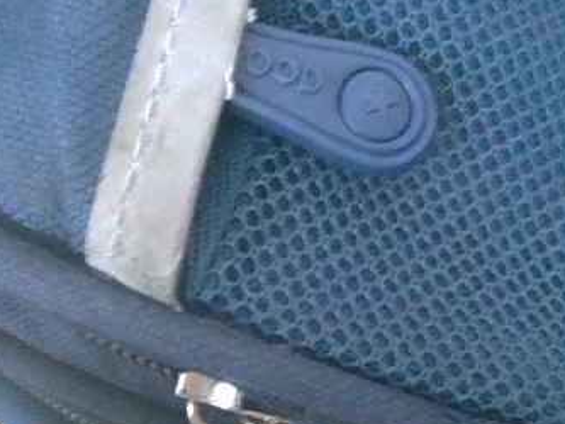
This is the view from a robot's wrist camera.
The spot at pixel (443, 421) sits 7.3 centimeters from the camera.
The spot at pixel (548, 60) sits 8.0 centimeters from the camera.
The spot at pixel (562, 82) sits 8.0 centimeters from the camera.
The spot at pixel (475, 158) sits 7.7 centimeters from the camera.
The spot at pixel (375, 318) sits 7.6 centimeters from the camera.
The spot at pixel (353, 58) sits 7.5 centimeters from the camera.
